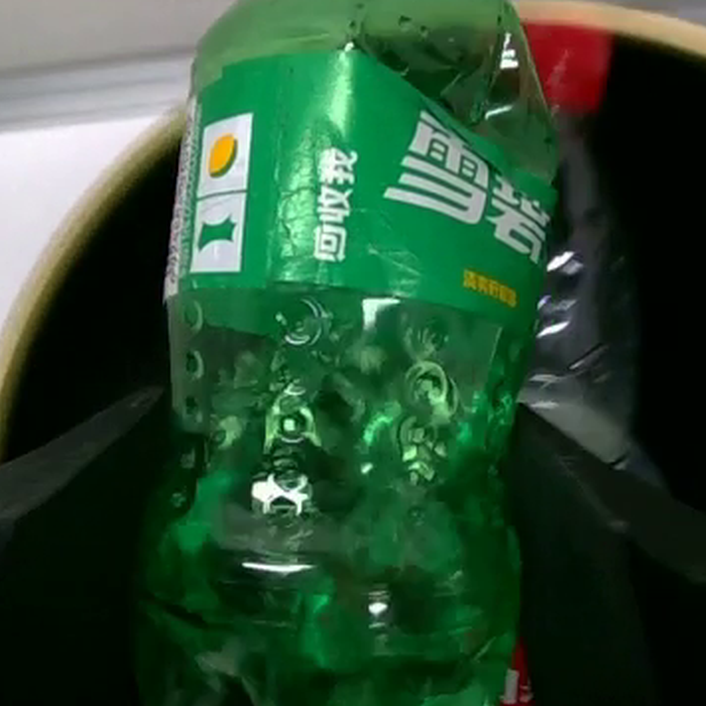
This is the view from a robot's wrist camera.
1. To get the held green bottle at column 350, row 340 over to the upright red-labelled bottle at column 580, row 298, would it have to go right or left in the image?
right
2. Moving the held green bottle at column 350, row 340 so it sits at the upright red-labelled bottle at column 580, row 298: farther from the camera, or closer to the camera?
farther
